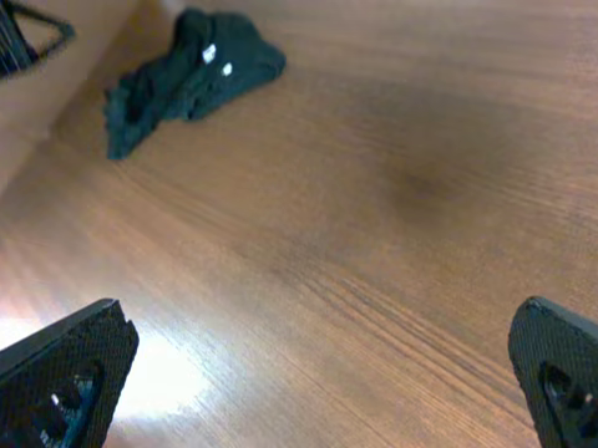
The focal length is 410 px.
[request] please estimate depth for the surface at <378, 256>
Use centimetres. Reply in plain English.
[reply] The distance between the lens and the surface at <378, 256> is 41.0 cm.
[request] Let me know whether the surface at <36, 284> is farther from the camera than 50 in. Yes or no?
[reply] no
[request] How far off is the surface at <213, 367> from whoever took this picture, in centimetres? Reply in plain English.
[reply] From where the picture was taken, the surface at <213, 367> is about 45.6 cm away.
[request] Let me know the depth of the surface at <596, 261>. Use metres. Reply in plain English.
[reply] In this image, the depth of the surface at <596, 261> is roughly 0.312 m.
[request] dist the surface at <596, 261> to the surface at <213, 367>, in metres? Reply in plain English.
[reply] Measured in 3D, the distance from the surface at <596, 261> to the surface at <213, 367> is 0.387 m.
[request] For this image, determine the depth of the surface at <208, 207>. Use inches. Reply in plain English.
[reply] The range from the camera to the surface at <208, 207> is 22.2 in.
